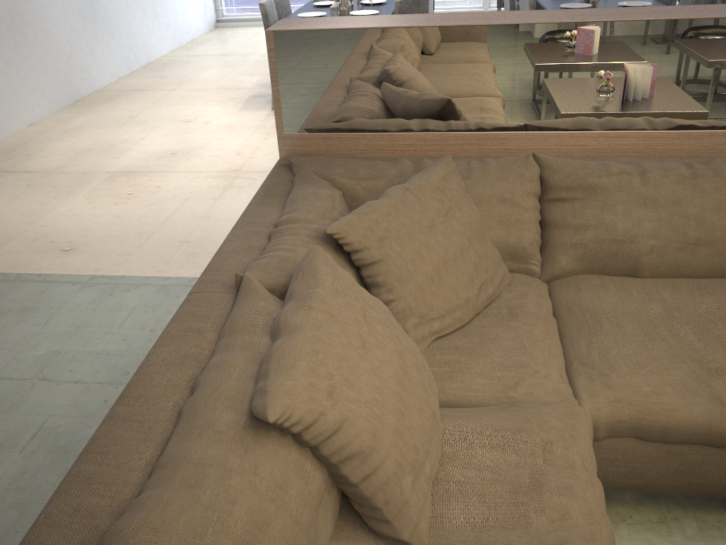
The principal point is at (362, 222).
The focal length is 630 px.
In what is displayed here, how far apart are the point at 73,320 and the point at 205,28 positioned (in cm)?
641

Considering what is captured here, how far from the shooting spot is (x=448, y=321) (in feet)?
4.84

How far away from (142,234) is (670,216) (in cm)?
226

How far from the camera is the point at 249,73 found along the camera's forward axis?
19.2 ft

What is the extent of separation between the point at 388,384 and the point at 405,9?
144 inches

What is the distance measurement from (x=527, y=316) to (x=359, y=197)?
1.79 ft

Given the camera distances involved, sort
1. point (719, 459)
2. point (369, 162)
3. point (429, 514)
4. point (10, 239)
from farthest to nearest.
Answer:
point (10, 239)
point (369, 162)
point (719, 459)
point (429, 514)

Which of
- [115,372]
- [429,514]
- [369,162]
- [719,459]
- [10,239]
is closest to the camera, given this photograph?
[429,514]

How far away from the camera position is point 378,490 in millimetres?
989

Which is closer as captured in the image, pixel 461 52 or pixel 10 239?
pixel 461 52

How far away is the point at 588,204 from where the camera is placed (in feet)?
5.51

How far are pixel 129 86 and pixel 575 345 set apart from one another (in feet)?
16.7

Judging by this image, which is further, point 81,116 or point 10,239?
point 81,116

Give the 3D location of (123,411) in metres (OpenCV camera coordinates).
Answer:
(-0.38, 0.30, 0.99)

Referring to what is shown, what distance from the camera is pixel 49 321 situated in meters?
2.34

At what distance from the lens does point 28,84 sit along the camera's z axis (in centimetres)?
465

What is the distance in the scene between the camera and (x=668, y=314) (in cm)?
152

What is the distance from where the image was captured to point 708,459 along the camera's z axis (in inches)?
51.2

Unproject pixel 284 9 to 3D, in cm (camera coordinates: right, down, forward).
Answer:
(-64, -175, 514)

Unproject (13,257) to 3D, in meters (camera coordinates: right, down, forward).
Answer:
(-1.57, 0.16, 2.80)

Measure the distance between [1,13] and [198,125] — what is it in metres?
1.55

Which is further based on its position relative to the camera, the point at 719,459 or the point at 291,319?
the point at 719,459

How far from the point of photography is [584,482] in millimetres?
1120
